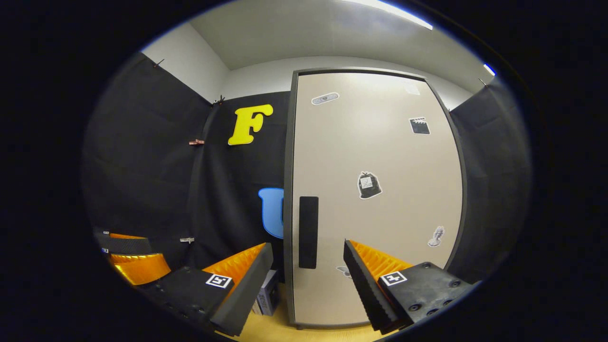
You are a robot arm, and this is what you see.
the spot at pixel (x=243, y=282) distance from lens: 6.7 centimetres
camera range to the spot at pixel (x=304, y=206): 26.5 centimetres
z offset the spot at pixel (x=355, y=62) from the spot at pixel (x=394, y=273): 110.3 centimetres
